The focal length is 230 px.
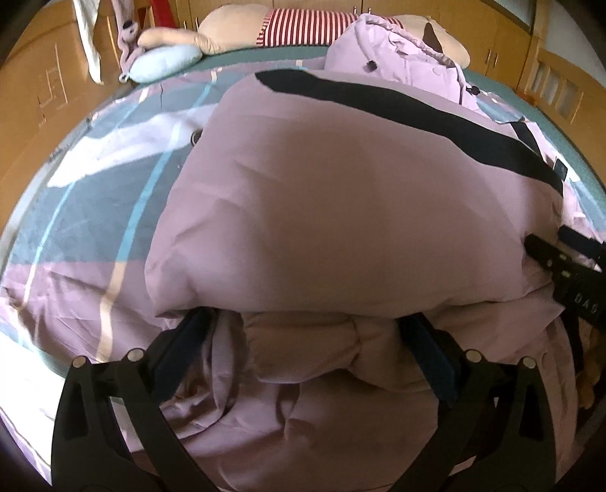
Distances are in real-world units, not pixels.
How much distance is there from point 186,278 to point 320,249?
0.179ft

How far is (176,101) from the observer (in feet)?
1.102

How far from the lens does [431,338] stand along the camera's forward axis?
0.078m

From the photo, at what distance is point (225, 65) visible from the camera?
47.6 centimetres

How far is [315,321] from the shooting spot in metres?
0.090

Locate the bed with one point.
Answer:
[87,212]

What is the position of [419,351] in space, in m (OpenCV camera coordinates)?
(0.051, 0.048, 0.083)

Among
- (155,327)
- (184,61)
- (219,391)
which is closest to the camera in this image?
(219,391)

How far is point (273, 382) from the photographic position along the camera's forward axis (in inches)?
3.02

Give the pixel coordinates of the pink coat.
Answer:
(341, 196)

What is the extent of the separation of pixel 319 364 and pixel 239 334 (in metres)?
0.036

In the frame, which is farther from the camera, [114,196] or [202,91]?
[202,91]

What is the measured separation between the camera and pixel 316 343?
0.278 ft

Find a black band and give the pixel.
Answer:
[417,114]

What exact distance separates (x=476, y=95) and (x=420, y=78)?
113mm

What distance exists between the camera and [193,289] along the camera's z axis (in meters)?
0.086

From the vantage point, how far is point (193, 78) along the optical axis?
15.99 inches

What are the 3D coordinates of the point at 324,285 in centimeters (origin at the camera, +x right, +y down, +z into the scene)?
(0.8, 1.6, 8.2)

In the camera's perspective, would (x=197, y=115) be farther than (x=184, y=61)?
No
